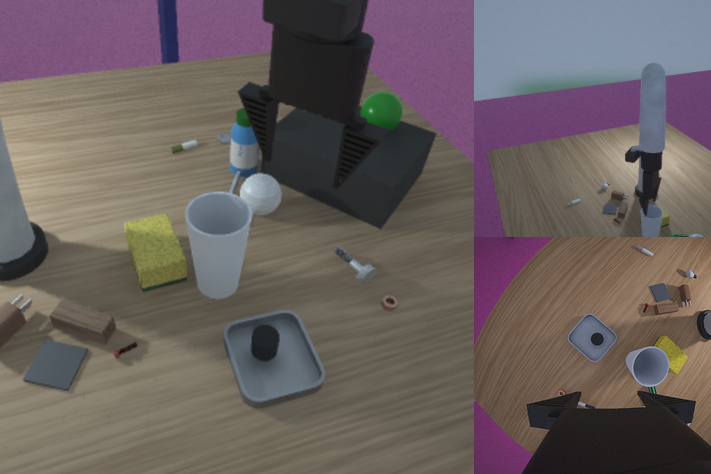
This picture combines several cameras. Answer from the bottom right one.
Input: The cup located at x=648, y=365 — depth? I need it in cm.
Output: Depth: 29.7 cm.
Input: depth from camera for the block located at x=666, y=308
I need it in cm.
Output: Somewhere near 29.7 cm.
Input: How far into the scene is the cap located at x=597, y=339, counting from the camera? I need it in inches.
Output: I'd say 12.1 in.
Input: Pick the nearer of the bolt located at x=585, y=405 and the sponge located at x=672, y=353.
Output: I'd say the sponge.
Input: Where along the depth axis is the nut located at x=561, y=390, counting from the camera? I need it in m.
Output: Close to 0.339 m.
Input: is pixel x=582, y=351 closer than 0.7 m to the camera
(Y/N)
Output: Y
